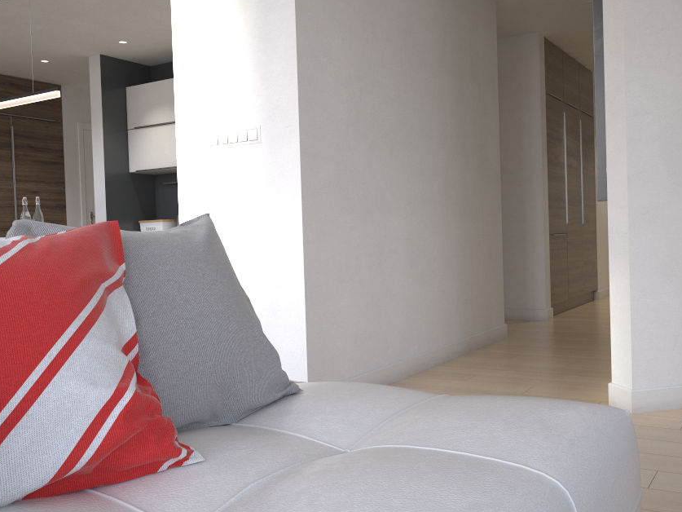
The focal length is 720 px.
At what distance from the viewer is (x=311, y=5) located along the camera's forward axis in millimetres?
3287

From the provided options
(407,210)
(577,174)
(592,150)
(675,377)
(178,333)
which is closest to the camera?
(178,333)

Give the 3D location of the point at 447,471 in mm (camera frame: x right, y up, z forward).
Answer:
(161, -324, 1085)

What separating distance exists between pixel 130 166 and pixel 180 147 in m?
3.42

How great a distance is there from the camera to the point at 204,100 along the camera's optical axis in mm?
3482

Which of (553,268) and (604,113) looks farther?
(553,268)

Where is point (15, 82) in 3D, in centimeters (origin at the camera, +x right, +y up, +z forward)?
(-327, 174, 731)

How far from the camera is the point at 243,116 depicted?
11.0 ft

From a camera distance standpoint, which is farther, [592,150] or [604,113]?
[592,150]

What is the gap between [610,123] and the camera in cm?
314

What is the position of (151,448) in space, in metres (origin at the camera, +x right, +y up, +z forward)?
(-0.29, -0.29, 1.11)

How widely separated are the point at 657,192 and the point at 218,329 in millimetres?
2332

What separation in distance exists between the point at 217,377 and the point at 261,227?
197 centimetres

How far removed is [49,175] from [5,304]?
23.4ft

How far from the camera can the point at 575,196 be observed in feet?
23.5

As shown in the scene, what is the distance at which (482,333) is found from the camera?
4963 mm

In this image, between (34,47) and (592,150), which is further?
(592,150)

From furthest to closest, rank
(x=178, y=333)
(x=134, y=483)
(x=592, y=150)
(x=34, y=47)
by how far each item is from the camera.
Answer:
(x=592, y=150)
(x=34, y=47)
(x=178, y=333)
(x=134, y=483)

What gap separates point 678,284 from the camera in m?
3.10

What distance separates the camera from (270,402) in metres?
1.53

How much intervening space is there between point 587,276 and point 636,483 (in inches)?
251

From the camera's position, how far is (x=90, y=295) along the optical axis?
3.83ft

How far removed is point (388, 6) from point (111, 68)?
3625 millimetres
